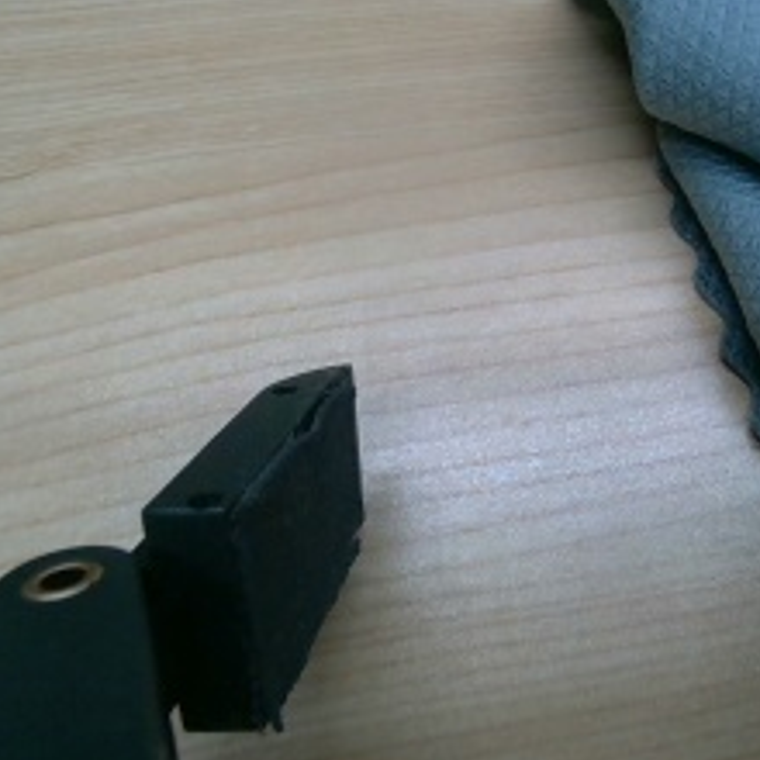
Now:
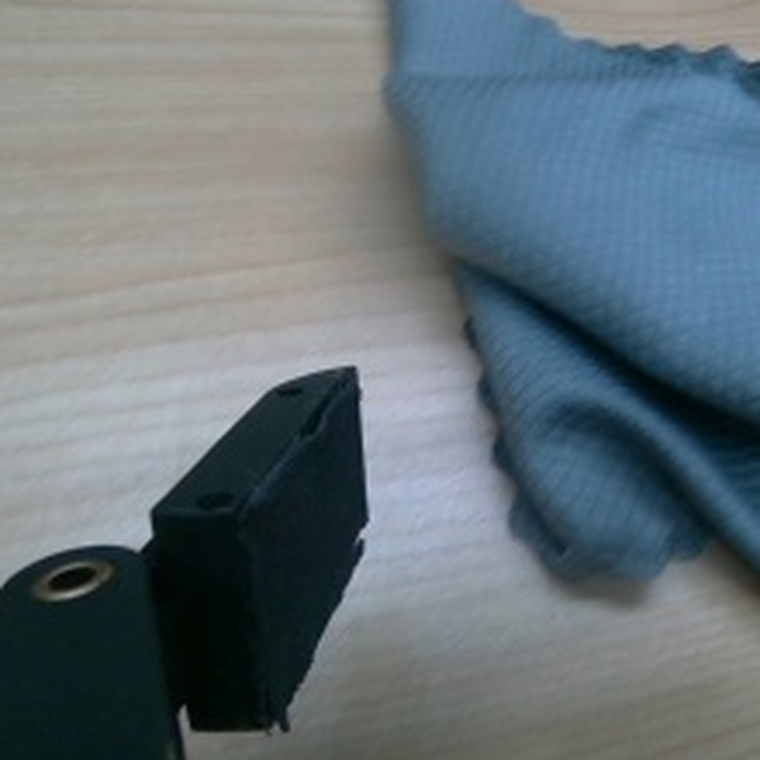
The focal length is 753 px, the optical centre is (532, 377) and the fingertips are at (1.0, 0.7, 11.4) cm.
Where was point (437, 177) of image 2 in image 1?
[654, 25]
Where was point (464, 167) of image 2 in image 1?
[688, 8]
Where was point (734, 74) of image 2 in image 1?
out of view
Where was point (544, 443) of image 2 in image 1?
out of view
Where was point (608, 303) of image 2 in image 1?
out of view
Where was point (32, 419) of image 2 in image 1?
[207, 319]
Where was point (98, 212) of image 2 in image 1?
[259, 104]
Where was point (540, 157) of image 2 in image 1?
out of view
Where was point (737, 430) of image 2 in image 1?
out of view
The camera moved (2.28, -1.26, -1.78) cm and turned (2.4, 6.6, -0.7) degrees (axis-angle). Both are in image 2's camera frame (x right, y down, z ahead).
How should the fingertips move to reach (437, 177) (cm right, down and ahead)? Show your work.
In image 1: (654, 25)
Lens distortion: small
With the camera's turn undone = (654, 25) rotated by (-2.4, -6.6, 0.7) degrees = (569, 68)
Disparity in x = 569 − 437 = 132 px
Pixels from centre = 569 − 532 = 37 px
Depth = (focal length × move right − pixels from centre × move ahead) / disparity = (753 × 2.28 − 37 × (-1.78)) / 132 = (1716.84 − (-65.86)) / 132 = 1782.7 / 132 = 13.5 cm
Right of the camera = (x − centre x) × depth / focal length = (437 − 532) × 13.5 / 753 = -1.7 cm
Down from the camera = (y − centre y) × depth / focal length = (177 − 377) × 13.5 / 753 = -3.6 cm
Offset = (right, down, depth) − fingertips = (-1.7, -3.6, 13.5) − (1.0, 0.7, 11.4) = (-2.7, -4.3, 2.1) cm
Between the fingers? no
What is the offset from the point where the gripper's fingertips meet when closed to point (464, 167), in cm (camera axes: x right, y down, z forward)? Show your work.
In image 1: (688, 8)
Lens distortion: small
With the camera's turn undone = (688, 8) rotated by (-2.4, -6.6, 0.7) degrees = (601, 54)
Disparity in x = 601 − 464 = 137 px
Pixels from centre = 601 − 532 = 69 px
Depth = (focal length × move right − pixels from centre × move ahead) / disparity = (753 × 2.28 − 69 × (-1.78)) / 137 = (1716.84 − (-122.82)) / 137 = 1839.66 / 137 = 13.4 cm
Right of the camera = (x − centre x) × depth / focal length = (464 − 532) × 13.4 / 753 = -1.2 cm
Down from the camera = (y − centre y) × depth / focal length = (167 − 377) × 13.4 / 753 = -3.7 cm
Offset = (right, down, depth) − fingertips = (-1.2, -3.7, 13.4) − (1.0, 0.7, 11.4) = (-2.2, -4.4, 2.0) cm
Between the fingers? no
